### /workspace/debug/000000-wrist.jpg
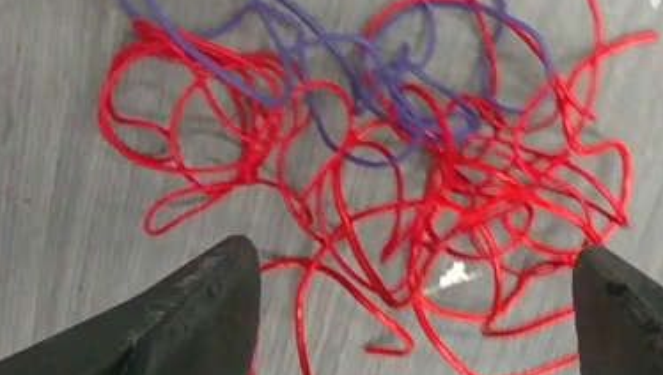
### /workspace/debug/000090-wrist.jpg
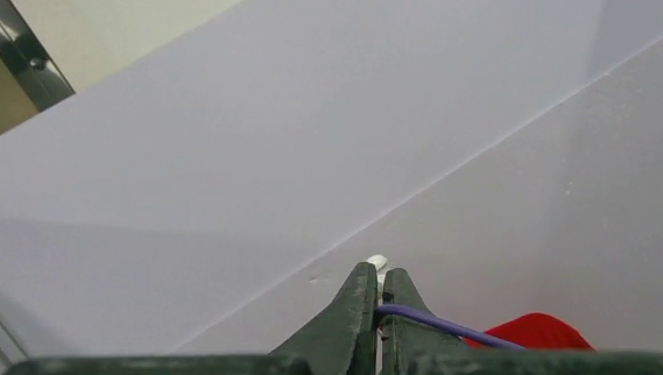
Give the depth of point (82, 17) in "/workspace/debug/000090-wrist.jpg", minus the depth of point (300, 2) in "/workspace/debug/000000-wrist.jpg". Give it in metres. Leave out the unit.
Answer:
0.494
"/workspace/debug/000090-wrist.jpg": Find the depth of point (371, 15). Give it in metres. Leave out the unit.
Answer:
0.711
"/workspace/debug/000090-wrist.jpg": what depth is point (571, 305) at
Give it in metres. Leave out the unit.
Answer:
0.729
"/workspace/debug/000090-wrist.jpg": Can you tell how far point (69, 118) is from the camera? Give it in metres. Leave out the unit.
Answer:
0.680
